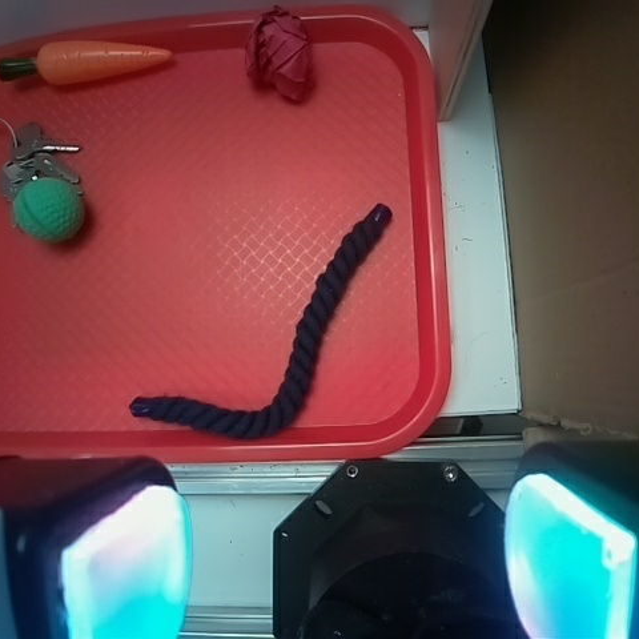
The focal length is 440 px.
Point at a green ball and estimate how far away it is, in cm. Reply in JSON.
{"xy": [48, 211], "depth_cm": 28.5}
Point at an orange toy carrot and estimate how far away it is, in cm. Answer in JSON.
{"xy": [89, 61], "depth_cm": 31.2}
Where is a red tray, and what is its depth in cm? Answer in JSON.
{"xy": [425, 200], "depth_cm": 30.2}
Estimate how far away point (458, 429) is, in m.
0.301
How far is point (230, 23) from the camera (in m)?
0.314
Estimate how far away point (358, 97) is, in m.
0.321
